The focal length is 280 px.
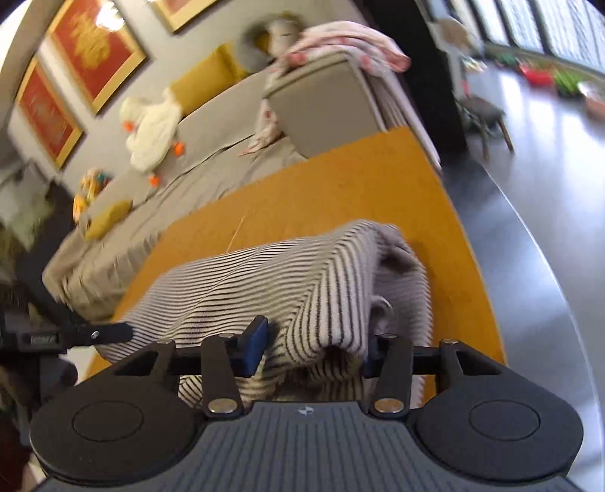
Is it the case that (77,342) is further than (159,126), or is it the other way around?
(159,126)

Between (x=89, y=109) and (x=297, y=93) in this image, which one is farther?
(x=89, y=109)

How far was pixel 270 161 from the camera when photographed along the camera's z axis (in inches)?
31.28

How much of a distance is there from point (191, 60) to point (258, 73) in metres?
0.53

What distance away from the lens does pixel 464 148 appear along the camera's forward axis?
112.7cm

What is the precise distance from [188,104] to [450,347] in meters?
1.69

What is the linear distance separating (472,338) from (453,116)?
126.3 cm

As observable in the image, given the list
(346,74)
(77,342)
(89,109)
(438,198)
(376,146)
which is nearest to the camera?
(77,342)

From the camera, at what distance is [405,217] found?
238 mm

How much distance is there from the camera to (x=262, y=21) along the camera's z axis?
0.95 metres

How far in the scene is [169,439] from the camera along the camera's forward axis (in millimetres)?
44

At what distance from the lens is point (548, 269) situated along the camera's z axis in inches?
24.26

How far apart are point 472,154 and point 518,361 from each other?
3.301 feet

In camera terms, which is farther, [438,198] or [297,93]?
[297,93]

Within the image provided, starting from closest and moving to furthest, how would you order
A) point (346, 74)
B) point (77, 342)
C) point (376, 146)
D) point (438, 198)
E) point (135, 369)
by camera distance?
point (135, 369) → point (77, 342) → point (438, 198) → point (376, 146) → point (346, 74)

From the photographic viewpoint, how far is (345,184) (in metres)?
0.33

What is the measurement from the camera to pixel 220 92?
126.5cm

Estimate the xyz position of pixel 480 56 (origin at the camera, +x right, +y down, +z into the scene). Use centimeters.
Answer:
(209.2, -240.0, 224.0)

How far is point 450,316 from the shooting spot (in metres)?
0.15

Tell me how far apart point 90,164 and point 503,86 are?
11.365 ft

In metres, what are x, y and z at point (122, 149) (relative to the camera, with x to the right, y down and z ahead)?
(-1.356, -0.795, 1.651)

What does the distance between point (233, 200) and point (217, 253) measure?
15.0cm

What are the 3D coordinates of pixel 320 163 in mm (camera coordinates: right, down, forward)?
(22, -142, 412)
